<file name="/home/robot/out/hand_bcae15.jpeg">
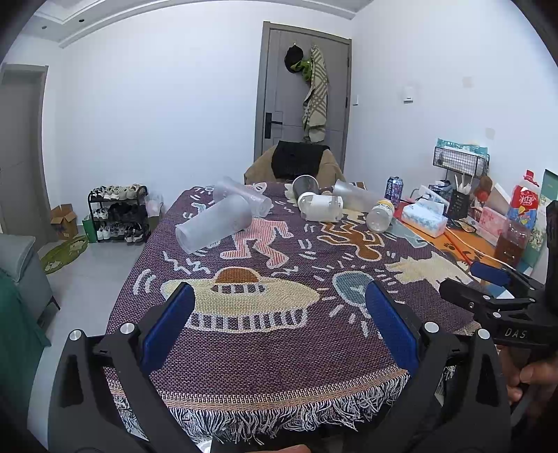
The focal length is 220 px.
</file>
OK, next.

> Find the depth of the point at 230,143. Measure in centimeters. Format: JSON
{"answer_cm": 178.2}
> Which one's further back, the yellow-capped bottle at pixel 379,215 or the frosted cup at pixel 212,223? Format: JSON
{"answer": "yellow-capped bottle"}
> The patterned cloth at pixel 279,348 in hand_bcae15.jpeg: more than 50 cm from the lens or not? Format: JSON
{"answer": false}
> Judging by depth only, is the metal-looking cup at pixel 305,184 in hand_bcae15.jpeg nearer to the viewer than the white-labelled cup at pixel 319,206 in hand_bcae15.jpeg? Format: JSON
{"answer": false}
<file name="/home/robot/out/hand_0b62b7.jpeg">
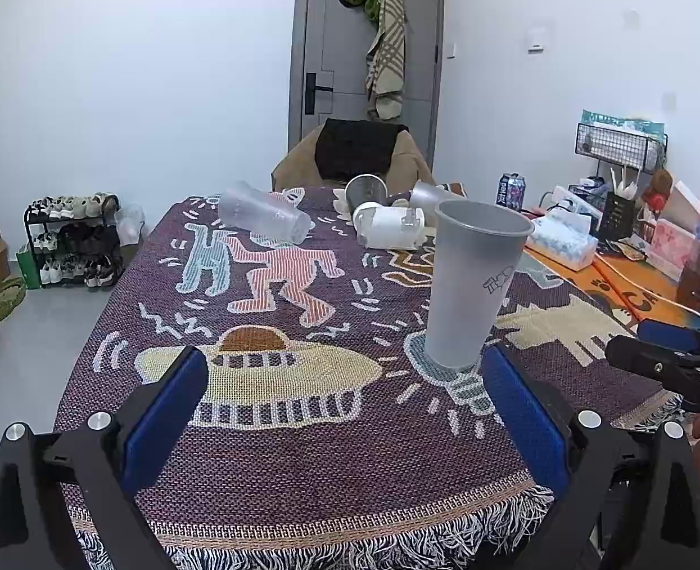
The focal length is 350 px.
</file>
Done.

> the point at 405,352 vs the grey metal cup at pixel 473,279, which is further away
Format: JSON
{"answer": "point at 405,352"}
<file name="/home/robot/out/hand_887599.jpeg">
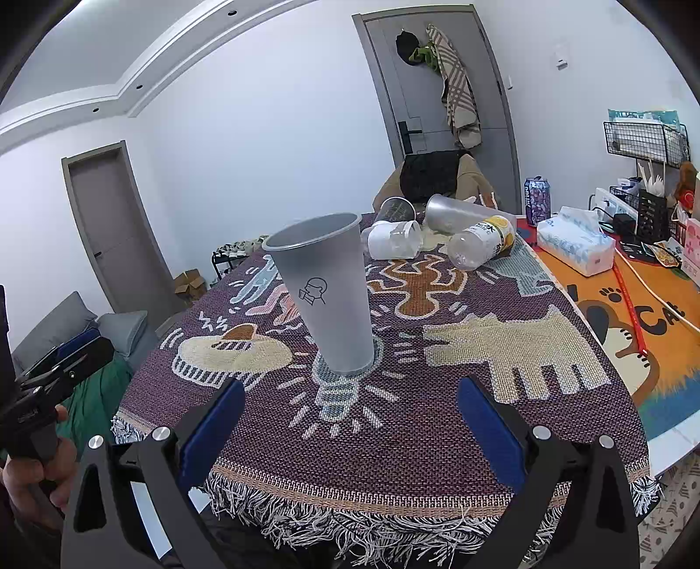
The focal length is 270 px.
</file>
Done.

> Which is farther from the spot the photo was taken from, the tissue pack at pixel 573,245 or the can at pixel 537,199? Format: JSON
{"answer": "can"}
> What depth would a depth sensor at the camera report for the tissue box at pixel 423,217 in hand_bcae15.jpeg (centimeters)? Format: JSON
{"answer_cm": 54.2}
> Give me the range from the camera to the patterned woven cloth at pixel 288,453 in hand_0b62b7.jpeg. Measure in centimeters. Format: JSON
{"answer_cm": 23.3}
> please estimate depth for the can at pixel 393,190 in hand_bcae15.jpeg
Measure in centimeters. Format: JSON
{"answer_cm": 70.7}
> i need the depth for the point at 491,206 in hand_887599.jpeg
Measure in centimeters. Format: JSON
{"answer_cm": 56.4}
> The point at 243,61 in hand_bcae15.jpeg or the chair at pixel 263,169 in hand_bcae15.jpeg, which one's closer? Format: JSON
{"answer": "chair at pixel 263,169 in hand_bcae15.jpeg"}
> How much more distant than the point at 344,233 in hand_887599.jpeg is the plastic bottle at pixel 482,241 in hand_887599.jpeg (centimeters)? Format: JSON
{"answer_cm": 17.1}
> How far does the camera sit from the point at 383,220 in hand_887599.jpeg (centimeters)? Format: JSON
{"answer_cm": 53.7}
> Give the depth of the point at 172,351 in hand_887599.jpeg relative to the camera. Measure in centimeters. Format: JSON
{"answer_cm": 38.0}
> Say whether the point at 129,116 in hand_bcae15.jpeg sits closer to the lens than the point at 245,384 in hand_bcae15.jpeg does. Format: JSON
{"answer": false}
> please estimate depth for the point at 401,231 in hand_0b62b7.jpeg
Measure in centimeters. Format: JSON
{"answer_cm": 53.4}
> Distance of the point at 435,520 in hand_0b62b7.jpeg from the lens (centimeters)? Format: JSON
{"answer_cm": 19.0}
